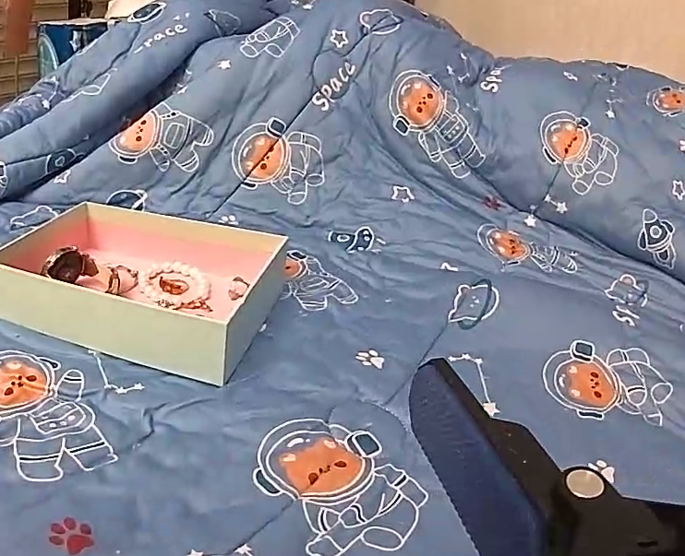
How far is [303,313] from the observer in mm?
452

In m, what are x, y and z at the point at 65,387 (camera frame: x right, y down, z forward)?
(-0.167, 0.073, 0.318)

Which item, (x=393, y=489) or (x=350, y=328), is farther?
(x=350, y=328)

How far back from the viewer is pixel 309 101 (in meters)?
0.618

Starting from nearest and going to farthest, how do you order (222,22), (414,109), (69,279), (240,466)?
(240,466) → (69,279) → (414,109) → (222,22)

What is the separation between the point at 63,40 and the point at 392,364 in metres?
0.682

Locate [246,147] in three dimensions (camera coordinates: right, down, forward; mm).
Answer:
(-103, -143, 607)

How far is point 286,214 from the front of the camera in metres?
0.610

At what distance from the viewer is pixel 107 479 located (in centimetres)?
26.5

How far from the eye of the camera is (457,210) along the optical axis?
0.643 metres

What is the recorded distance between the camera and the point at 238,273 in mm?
480

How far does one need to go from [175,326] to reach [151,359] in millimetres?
34

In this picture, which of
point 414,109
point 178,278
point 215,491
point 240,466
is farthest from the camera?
point 414,109

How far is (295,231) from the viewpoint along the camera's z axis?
595 mm

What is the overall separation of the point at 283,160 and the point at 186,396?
34.4 centimetres

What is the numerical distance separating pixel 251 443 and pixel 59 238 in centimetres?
26.7

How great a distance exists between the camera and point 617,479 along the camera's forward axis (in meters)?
0.317

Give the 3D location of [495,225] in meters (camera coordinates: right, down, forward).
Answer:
(0.177, -0.055, 0.636)

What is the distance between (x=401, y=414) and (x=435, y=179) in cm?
35.3

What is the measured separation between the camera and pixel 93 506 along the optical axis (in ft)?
0.805

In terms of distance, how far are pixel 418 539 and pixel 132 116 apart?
1.809 ft

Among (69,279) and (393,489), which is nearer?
(393,489)

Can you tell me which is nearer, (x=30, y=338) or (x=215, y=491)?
(x=215, y=491)
